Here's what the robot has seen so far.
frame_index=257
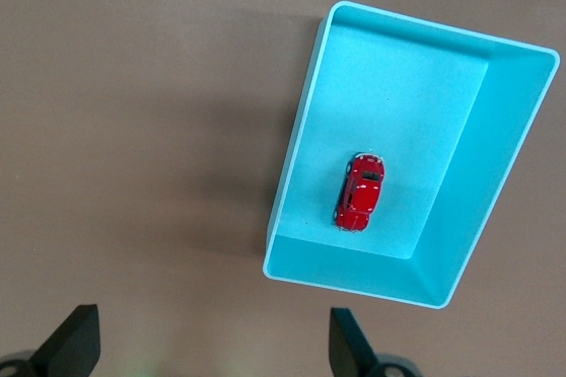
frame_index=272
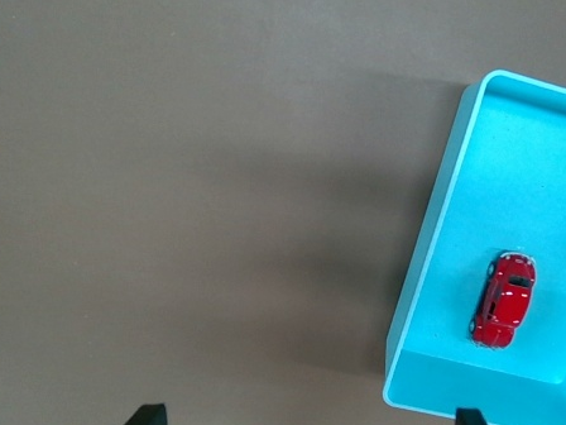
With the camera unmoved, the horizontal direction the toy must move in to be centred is left.
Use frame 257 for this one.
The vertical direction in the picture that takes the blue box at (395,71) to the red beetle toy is down.
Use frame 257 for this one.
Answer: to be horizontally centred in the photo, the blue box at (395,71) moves left.
